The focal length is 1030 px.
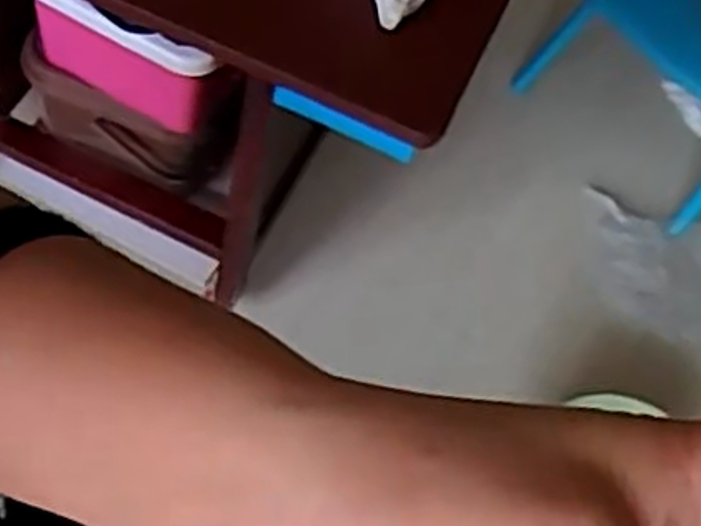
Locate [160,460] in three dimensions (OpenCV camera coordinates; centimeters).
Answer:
(-4.1, 4.2, 22.4)

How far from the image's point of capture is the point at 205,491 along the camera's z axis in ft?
0.714

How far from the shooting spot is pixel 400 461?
0.196m

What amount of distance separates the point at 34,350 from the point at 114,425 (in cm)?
2.9

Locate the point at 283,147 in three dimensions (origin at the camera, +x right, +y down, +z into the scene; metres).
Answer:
(-0.097, -0.166, 1.471)

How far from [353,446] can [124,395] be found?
0.059 meters

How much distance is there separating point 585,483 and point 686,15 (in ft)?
5.554

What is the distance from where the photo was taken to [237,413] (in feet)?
0.712

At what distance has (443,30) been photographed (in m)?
1.113

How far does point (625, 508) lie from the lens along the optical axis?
0.196m

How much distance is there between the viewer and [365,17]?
3.687 feet

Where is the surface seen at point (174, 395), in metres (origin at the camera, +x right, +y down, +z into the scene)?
(-0.039, 0.029, 0.226)

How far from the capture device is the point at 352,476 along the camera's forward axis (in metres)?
0.199

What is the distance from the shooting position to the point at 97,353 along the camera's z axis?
237 mm

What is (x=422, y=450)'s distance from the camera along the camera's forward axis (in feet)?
0.646
